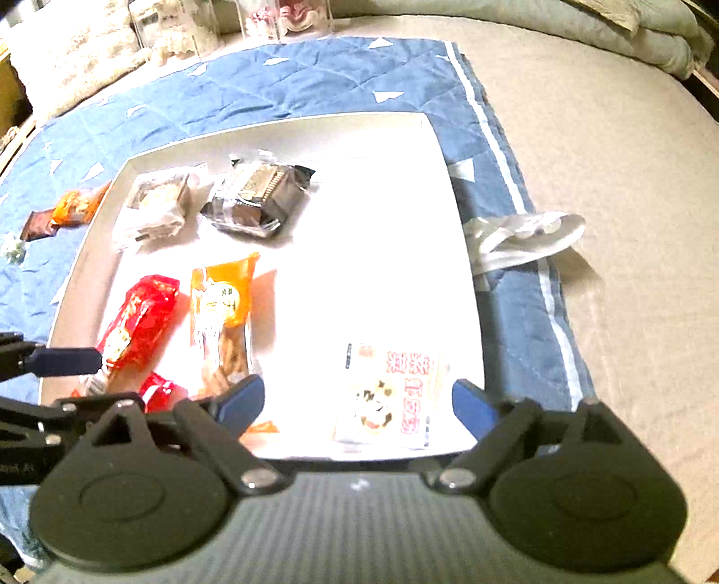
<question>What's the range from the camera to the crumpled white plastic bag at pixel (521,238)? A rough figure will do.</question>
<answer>About 230 millimetres</answer>
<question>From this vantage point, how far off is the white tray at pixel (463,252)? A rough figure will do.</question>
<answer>About 192 millimetres</answer>
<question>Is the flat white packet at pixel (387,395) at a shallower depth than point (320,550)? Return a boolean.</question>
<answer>False</answer>
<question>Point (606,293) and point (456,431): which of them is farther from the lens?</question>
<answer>Point (606,293)</answer>
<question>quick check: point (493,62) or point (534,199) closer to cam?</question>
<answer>Point (534,199)</answer>
